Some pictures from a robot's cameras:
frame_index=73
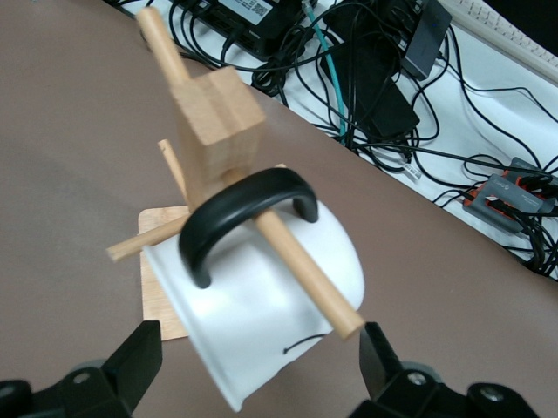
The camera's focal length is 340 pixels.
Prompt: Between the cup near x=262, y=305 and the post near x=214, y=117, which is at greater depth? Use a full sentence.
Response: In terms of distance to the camera, between the cup near x=262, y=305 and the post near x=214, y=117 the larger belongs to the cup.

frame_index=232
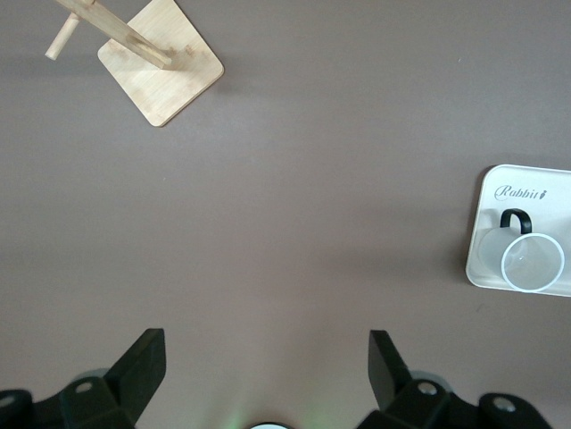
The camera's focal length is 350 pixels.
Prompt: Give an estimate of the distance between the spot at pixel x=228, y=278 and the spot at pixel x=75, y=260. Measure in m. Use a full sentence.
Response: The straight-line distance between the spot at pixel x=228, y=278 and the spot at pixel x=75, y=260 is 0.296m.

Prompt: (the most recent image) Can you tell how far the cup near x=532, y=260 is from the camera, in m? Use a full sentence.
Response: The range from the camera to the cup near x=532, y=260 is 0.580m.

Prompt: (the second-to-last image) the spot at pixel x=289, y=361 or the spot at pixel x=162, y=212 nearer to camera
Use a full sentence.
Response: Depth-wise, of the spot at pixel x=289, y=361 and the spot at pixel x=162, y=212, the nearer is the spot at pixel x=289, y=361.

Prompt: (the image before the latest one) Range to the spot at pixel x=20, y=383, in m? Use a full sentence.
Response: The depth of the spot at pixel x=20, y=383 is 0.102m.

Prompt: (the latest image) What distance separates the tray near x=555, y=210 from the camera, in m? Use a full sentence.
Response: The z-distance from the camera to the tray near x=555, y=210 is 0.603m.

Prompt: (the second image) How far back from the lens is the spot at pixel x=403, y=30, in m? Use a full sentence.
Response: The estimated depth of the spot at pixel x=403, y=30 from the camera is 0.568m.

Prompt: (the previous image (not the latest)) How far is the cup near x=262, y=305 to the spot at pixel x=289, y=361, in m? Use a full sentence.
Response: The cup near x=262, y=305 and the spot at pixel x=289, y=361 are 0.039m apart.

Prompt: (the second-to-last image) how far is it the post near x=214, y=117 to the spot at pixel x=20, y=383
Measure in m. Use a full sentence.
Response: The spot at pixel x=20, y=383 lies at a distance from the post near x=214, y=117 of about 0.102m.

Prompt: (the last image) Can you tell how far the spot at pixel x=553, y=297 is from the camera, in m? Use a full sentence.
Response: In camera coordinates, the spot at pixel x=553, y=297 has a depth of 0.630m.

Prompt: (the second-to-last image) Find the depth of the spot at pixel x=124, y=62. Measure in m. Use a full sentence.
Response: The distance between the lens and the spot at pixel x=124, y=62 is 0.498m.

